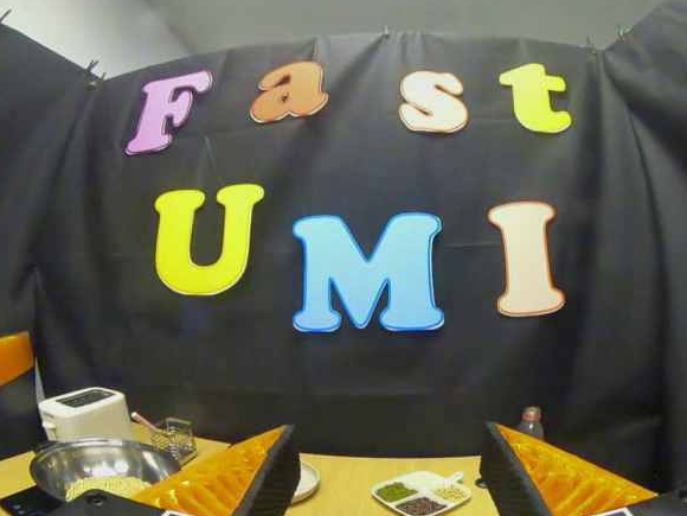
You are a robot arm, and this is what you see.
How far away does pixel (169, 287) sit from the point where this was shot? Pixel (169, 287) sits about 97.2 cm away.
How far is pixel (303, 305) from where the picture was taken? Approximately 91.5 cm.
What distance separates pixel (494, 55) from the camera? Approximately 99.3 cm.
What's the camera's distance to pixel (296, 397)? Somewhere near 88.3 cm.
